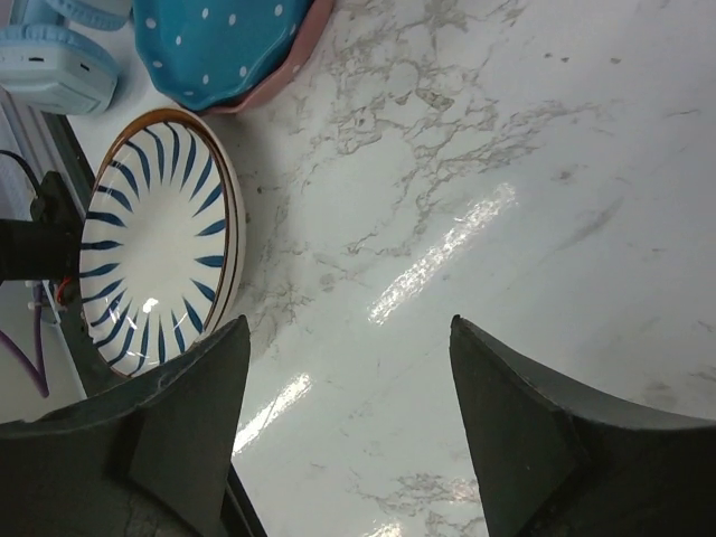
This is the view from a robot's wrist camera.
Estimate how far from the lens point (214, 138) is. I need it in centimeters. 30.4 centimeters.
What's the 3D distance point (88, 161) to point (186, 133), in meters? 0.216 meters.
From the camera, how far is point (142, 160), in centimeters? 36.8 centimeters.
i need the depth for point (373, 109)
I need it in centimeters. 28.1 centimeters.
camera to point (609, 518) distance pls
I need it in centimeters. 6.2 centimeters.
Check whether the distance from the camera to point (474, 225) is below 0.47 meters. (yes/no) Yes.
